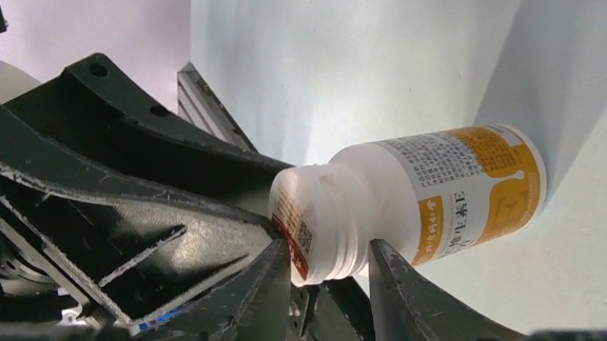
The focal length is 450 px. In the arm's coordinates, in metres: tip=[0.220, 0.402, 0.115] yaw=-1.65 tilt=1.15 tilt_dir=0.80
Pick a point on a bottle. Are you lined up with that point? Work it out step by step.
Bottle: pixel (434, 192)
Going straight down, the gripper lands at: (525, 206)
Error right in the image ≈ 0.009 m (measured parallel to the ground, though from here the point appears left of the landing spot)
Error up in the image ≈ 0.016 m
Image right, in the arm's axes = (cos(yaw), sin(yaw)) = (cos(-1.65), sin(-1.65)) = (-0.079, -0.997)
Image up, in the arm's axes = (-sin(yaw), cos(yaw)) = (0.997, -0.079)
Move = error right × image right + error up × image up = 0.009 × (-0.079, -0.997) + 0.016 × (0.997, -0.079) = (0.015, -0.010) m
Goal = tip + move = (0.220, 0.402) + (0.015, -0.010) = (0.235, 0.392) m
Length of the move = √(0.015² + (-0.010)²) = 0.018 m
Lined up (within 0.02 m)? 0.018 < 0.02, so yes
